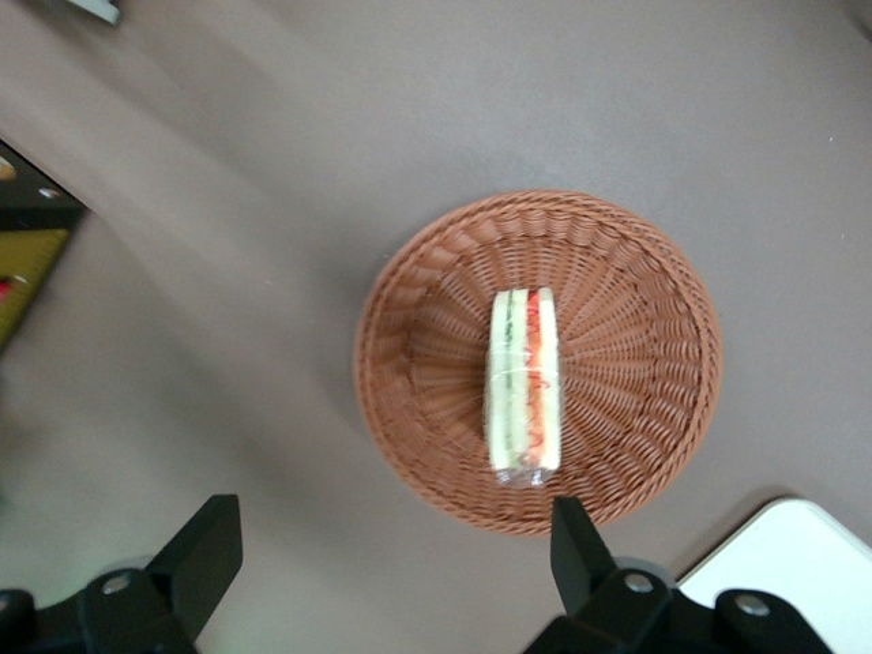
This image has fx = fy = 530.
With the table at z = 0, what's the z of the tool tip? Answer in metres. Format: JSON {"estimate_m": 0.321}
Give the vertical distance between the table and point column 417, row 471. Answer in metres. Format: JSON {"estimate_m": 0.048}
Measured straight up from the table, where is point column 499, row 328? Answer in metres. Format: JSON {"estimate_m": 0.054}
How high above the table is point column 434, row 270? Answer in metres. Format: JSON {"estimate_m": 0.023}
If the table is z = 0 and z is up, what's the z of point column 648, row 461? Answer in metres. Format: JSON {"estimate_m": 0.045}
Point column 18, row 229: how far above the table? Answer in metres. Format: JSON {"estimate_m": 0.067}
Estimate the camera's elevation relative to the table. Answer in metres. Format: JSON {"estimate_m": 0.467}
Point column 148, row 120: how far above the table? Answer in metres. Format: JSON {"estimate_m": 0.000}
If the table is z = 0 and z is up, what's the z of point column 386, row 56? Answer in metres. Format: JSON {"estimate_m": 0.000}
